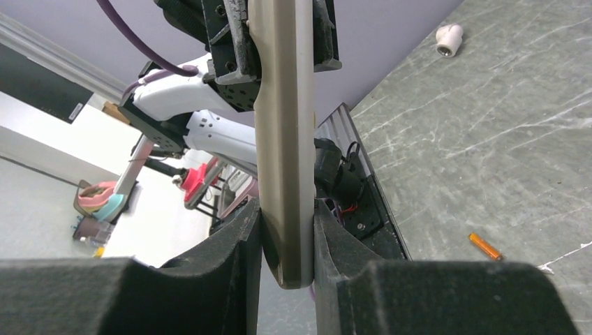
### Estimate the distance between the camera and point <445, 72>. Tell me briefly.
Around 55 cm.

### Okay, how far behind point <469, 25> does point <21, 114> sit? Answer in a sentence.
It's 212 cm deeper.

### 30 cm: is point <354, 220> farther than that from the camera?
Yes.

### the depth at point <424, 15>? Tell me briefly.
66 cm.

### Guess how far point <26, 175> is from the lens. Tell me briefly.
Maybe 267 cm.

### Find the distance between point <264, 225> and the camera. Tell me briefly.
12 cm or so.

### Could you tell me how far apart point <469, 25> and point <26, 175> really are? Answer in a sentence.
My estimate is 350 cm.

